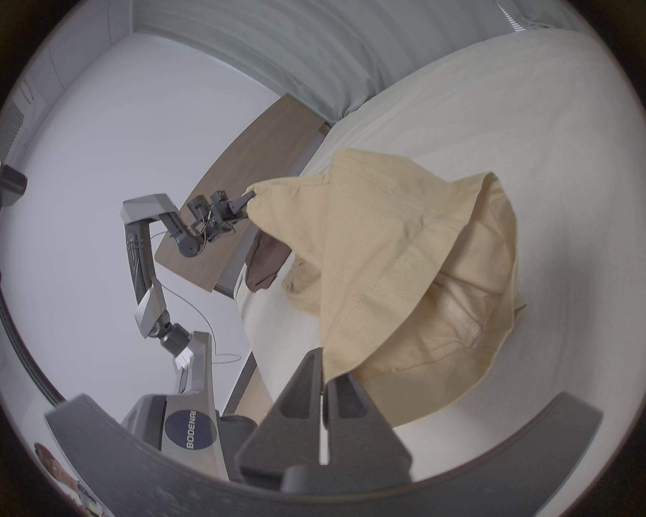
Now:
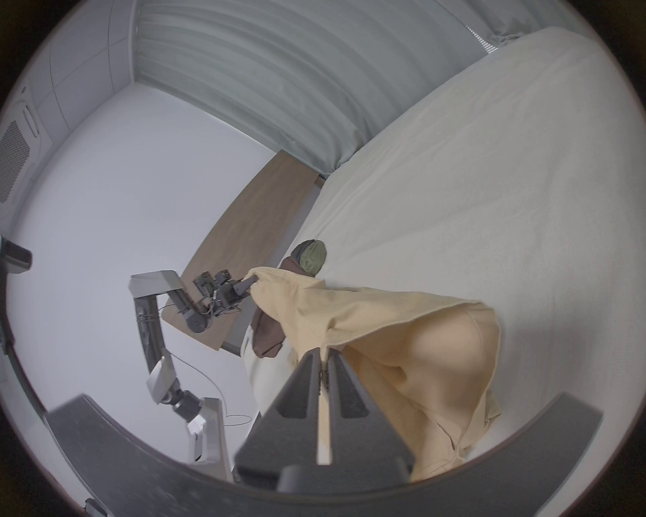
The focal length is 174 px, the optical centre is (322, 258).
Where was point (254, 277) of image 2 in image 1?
[252, 193]
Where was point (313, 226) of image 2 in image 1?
[316, 167]
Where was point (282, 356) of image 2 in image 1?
[277, 284]
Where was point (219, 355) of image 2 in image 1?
[212, 296]
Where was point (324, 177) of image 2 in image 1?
[330, 124]
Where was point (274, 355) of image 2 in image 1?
[267, 286]
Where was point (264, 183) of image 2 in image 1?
[266, 125]
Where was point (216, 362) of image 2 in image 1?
[209, 304]
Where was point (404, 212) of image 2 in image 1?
[414, 140]
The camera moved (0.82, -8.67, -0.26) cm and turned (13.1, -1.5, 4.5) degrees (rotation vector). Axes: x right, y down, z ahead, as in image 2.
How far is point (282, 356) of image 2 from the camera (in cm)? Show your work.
In image 1: (277, 284)
Lens distortion: too large to triangulate
Depth by eye ≈ 43.5 cm
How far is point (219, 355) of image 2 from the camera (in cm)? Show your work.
In image 1: (212, 296)
Lens distortion: too large to triangulate
Depth by eye ≈ 82.9 cm
